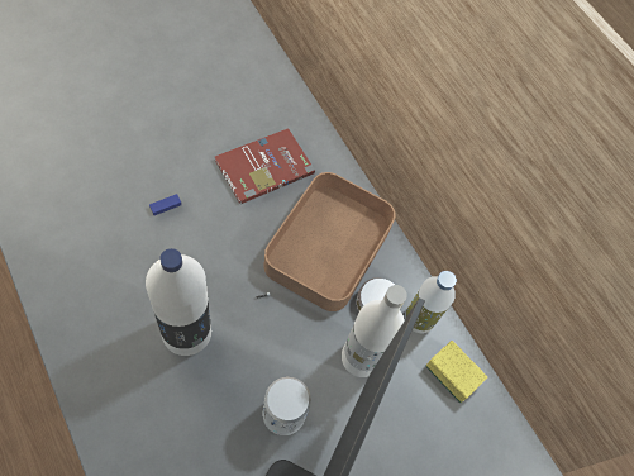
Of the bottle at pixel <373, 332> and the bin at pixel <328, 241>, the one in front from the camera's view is the bottle.
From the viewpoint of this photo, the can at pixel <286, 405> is 1.0 meters away.
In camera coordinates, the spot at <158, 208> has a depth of 1.3 meters.
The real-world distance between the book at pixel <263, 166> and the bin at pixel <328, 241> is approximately 0.2 meters.
